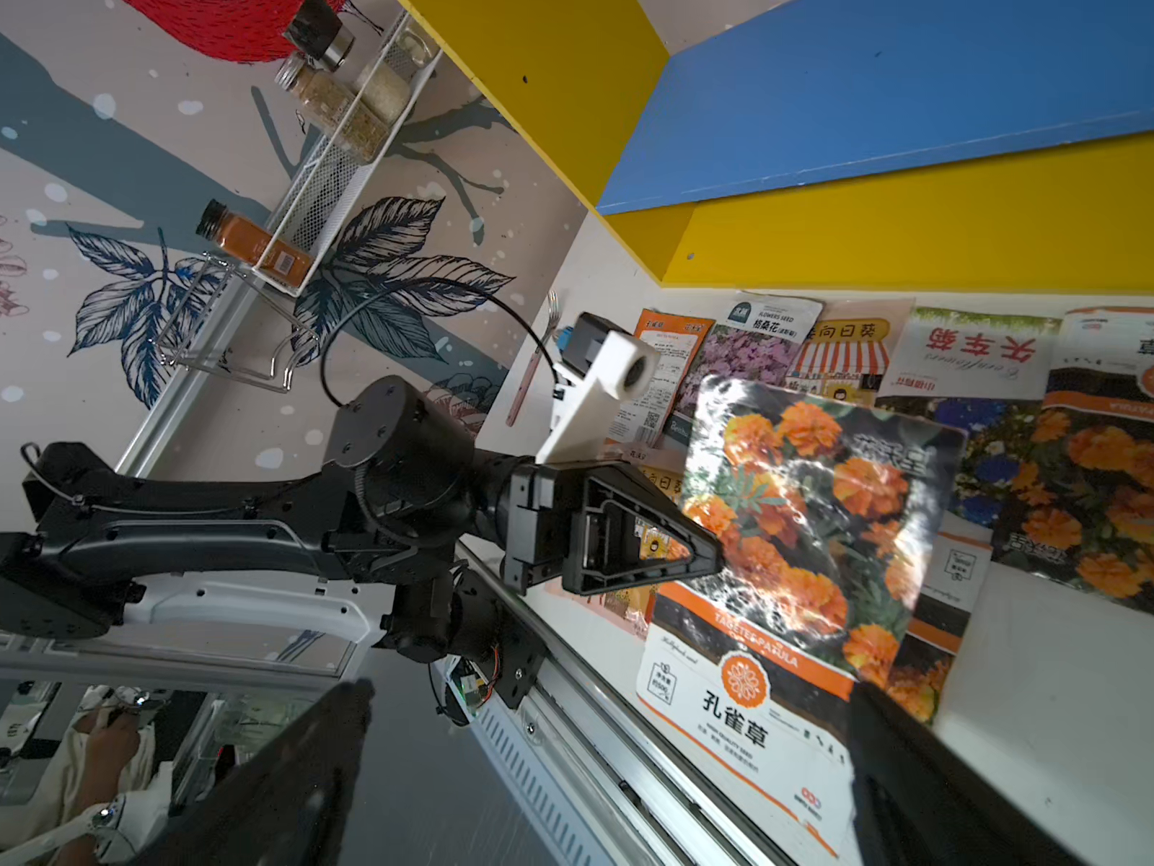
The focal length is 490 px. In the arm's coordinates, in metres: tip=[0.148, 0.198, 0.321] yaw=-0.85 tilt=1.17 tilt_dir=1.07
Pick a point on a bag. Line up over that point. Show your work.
Bag: at (803, 525)
Spot straight below the gripper: (924, 755)
Error right in the image: about 0.010 m (measured parallel to the ground, though from here the point appears left of the landing spot)
Error up in the image: about 0.076 m
Image right, in the arm's axes = (cos(yaw), sin(yaw)) = (cos(-0.85), sin(-0.85)) = (0.660, -0.751)
Image up, in the arm's axes = (-sin(yaw), cos(yaw)) = (0.751, 0.660)
Move = error right * image right + error up * image up = 0.010 * (0.660, -0.751) + 0.076 * (0.751, 0.660) = (0.064, 0.043) m
Target = tip + move = (0.148, 0.198) + (0.064, 0.043) = (0.212, 0.241) m
Length of the move = sqrt(0.064^2 + 0.043^2) = 0.077 m
Lined up already (within 0.02 m)? 0.077 >= 0.02, so no
